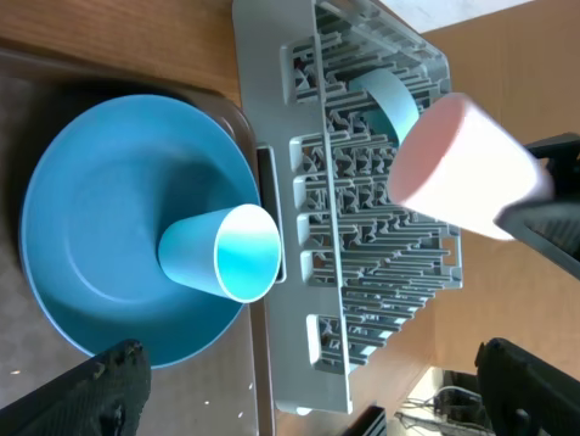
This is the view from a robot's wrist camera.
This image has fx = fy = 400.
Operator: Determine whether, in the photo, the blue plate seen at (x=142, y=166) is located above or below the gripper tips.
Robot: Above.
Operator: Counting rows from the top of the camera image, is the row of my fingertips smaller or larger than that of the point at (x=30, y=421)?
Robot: Smaller.
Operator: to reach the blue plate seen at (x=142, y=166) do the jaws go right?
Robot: Nope.
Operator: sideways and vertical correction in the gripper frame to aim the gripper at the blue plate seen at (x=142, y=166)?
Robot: Left by 5.6 inches, then down by 1.3 inches.
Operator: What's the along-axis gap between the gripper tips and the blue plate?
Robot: 9.7 inches.
